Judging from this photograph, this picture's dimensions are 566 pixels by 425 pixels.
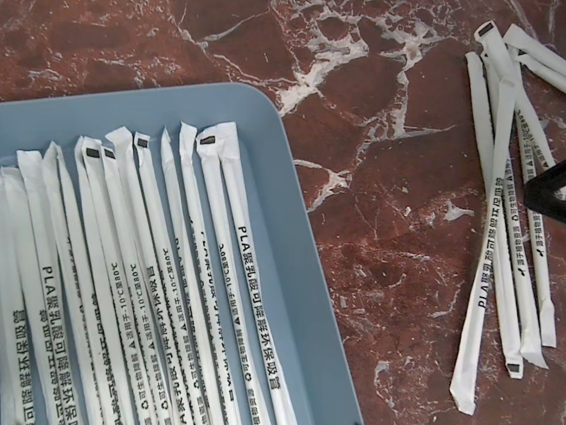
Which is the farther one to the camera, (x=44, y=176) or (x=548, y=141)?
(x=548, y=141)

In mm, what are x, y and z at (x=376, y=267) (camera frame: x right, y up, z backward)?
(56, -34, -285)

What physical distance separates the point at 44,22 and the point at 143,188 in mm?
130

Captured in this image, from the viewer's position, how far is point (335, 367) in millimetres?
221

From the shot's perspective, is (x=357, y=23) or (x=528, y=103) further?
(x=528, y=103)

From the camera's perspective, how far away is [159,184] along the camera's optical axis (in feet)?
0.783

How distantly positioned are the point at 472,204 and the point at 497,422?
135 mm

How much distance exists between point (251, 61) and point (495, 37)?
216 mm

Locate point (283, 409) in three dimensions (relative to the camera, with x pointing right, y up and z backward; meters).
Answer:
(-0.002, -0.102, -0.229)

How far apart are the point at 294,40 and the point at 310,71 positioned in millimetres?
26

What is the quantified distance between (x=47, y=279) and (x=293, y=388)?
0.150 m

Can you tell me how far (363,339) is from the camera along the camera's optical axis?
0.876ft

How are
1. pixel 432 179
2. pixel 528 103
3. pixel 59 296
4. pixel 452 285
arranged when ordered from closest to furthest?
pixel 59 296 → pixel 452 285 → pixel 432 179 → pixel 528 103

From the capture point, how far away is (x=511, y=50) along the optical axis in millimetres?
391

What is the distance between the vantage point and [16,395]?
0.570 feet

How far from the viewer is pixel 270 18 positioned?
31.3 cm

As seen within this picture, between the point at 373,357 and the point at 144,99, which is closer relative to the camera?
the point at 144,99

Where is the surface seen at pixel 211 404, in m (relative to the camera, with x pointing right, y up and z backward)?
(-0.039, -0.095, -0.211)

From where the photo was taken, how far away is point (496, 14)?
403 millimetres

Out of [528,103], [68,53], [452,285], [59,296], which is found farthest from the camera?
[528,103]

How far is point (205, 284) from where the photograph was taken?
0.749ft

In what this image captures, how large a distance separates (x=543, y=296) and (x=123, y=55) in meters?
0.322

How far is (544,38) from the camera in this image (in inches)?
16.32
